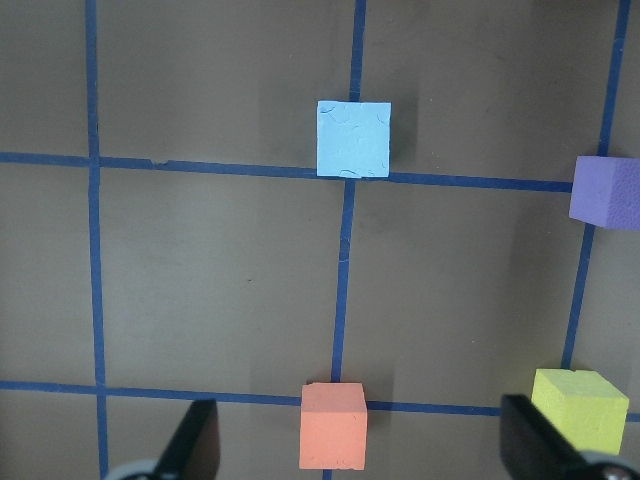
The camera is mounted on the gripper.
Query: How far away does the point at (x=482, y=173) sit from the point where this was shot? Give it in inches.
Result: 17 inches
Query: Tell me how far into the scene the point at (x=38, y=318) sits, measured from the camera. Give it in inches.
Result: 19 inches
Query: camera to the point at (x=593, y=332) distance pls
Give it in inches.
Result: 19 inches
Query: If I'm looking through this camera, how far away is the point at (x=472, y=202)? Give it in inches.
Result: 18 inches
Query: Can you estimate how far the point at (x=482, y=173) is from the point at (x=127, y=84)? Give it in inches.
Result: 14 inches
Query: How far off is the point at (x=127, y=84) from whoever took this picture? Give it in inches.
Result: 17 inches
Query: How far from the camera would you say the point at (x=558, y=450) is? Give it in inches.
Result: 4 inches
